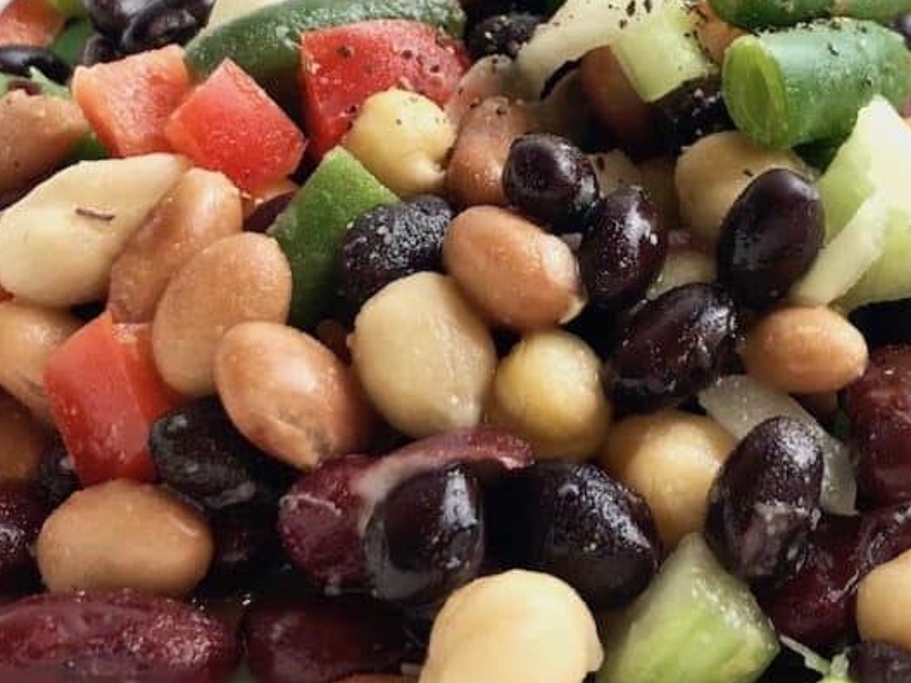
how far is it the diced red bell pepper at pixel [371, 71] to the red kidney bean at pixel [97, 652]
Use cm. 5.6
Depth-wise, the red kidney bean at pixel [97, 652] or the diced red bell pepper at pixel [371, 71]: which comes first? red kidney bean
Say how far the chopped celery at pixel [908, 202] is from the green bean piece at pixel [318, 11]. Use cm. 5.1
